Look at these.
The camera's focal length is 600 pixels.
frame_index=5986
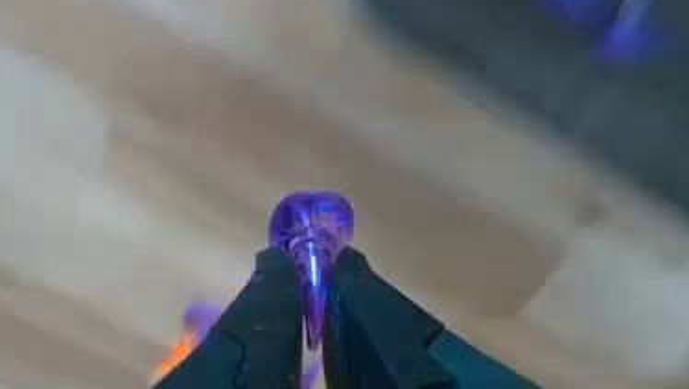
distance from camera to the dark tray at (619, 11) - 210mm.
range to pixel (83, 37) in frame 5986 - 196mm.
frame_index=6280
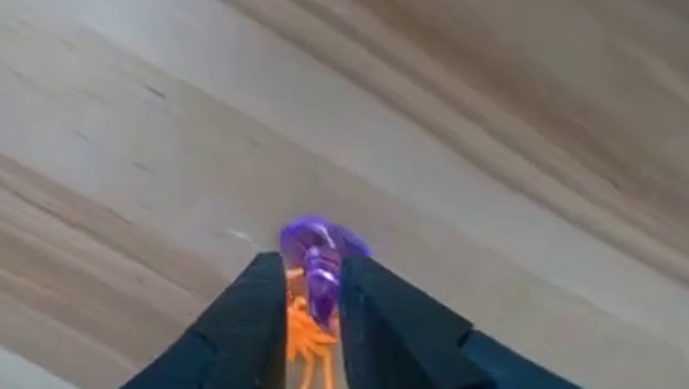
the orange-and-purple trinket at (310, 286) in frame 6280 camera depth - 128mm.
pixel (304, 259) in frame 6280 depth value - 126mm.
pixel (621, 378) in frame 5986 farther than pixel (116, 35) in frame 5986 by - 60mm.
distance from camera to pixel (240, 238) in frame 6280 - 126mm.
